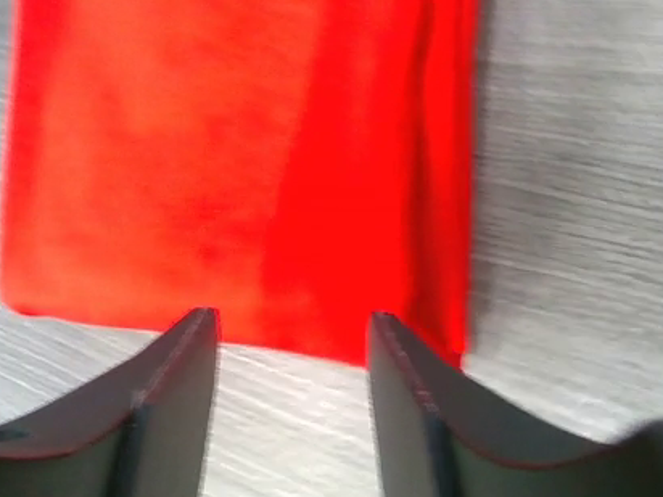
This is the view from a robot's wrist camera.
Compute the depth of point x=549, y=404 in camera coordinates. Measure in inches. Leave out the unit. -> 8.3
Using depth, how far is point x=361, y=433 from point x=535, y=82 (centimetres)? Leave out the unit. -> 14.3
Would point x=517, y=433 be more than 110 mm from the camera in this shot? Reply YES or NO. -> NO
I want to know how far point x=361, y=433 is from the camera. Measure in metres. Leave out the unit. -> 0.248
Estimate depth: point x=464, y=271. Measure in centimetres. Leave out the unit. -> 20.5
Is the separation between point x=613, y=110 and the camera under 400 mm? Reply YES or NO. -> YES
